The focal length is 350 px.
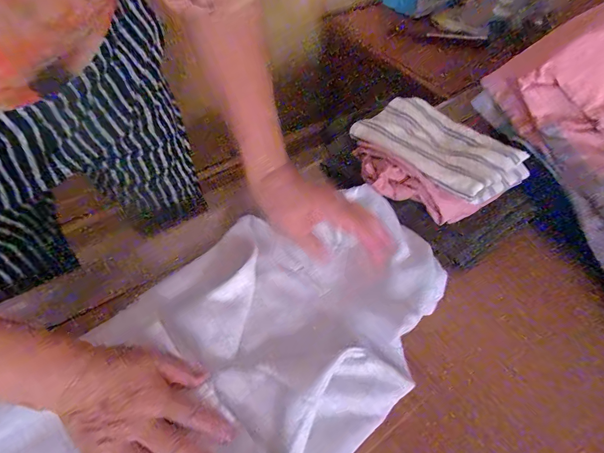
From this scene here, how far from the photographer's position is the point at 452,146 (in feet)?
1.738

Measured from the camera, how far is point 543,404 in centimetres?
45.9

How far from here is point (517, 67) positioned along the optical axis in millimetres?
523

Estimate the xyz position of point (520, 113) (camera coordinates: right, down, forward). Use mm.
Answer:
(370, -191, 562)

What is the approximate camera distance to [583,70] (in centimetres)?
39.1

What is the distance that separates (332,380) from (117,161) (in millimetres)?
401

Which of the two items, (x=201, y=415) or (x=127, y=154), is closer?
(x=201, y=415)

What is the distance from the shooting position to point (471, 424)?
1.681 feet

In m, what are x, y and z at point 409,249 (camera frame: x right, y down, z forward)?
(0.147, 0.031, 0.466)

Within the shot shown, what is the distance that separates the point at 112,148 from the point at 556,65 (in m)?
0.606

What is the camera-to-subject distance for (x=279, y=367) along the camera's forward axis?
15.83 inches

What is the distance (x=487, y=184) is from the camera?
1.492ft

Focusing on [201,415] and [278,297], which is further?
[278,297]

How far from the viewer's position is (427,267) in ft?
1.479

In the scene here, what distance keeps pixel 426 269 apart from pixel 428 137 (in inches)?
8.90

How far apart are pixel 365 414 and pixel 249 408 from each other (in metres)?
0.121

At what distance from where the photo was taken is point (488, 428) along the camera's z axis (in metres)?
0.497

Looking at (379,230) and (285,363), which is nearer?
(285,363)

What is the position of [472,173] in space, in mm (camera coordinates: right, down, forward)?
(243, -75, 477)

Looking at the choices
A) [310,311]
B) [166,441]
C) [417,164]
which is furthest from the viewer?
[417,164]

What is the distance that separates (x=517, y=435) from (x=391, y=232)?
1.073 feet

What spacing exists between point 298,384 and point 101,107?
405mm

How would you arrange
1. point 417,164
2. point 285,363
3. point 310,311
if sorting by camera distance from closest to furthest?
point 285,363 < point 310,311 < point 417,164
